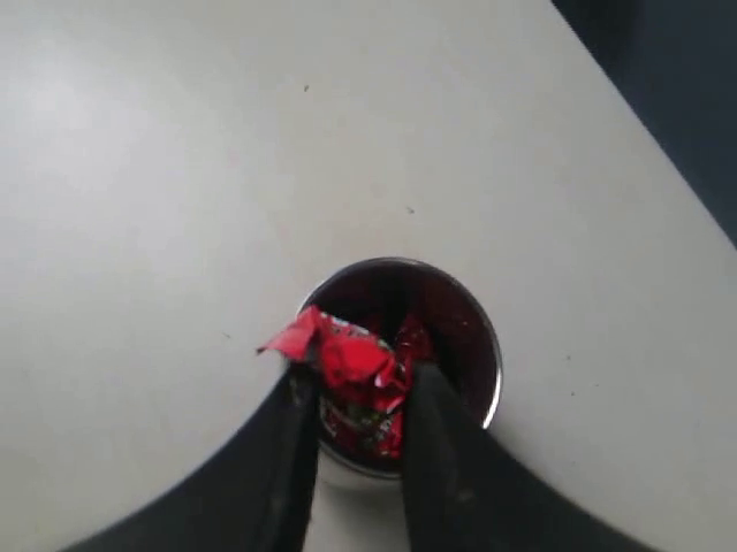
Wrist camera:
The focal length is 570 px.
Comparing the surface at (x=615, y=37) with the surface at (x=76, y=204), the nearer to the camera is the surface at (x=76, y=204).
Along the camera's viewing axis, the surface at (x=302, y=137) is 28 centimeters out.
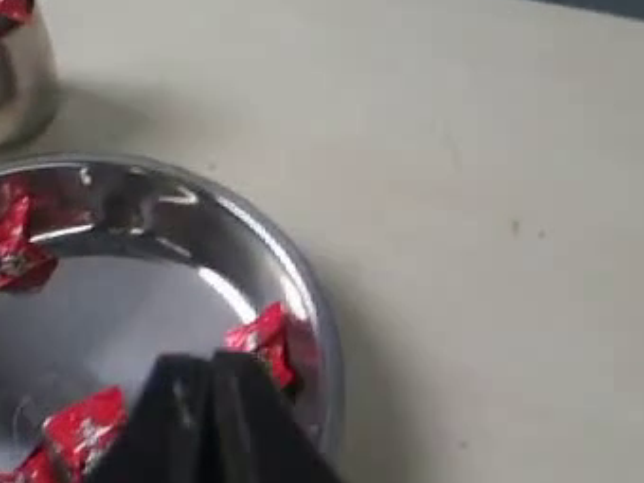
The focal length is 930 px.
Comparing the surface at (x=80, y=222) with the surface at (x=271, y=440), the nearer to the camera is the surface at (x=271, y=440).
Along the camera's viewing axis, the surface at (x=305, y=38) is 55 centimeters out.
